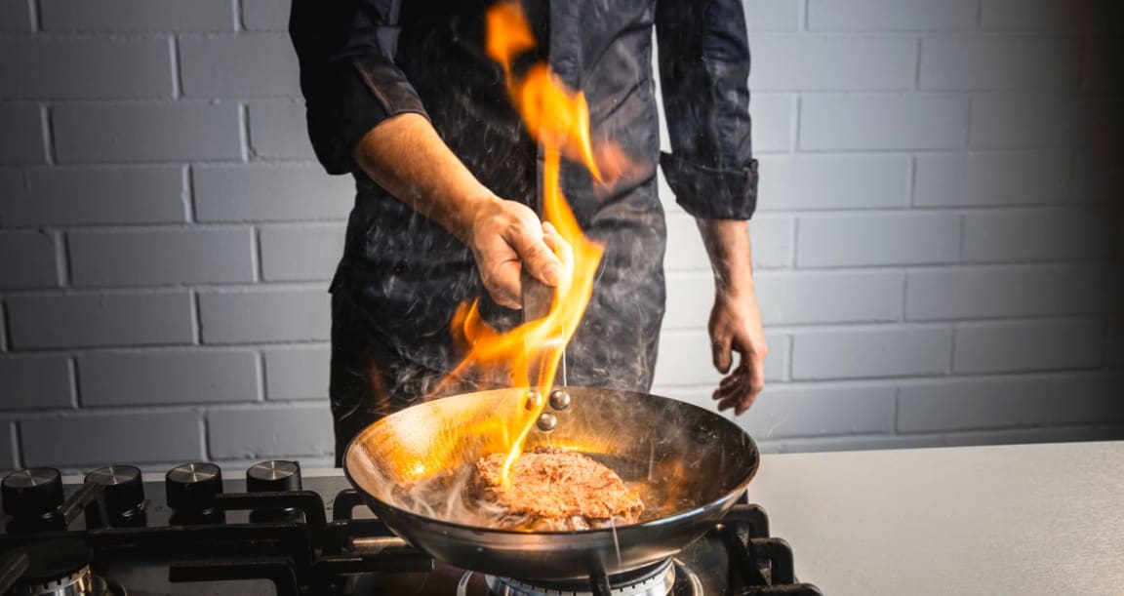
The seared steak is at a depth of eighty-seven centimetres.
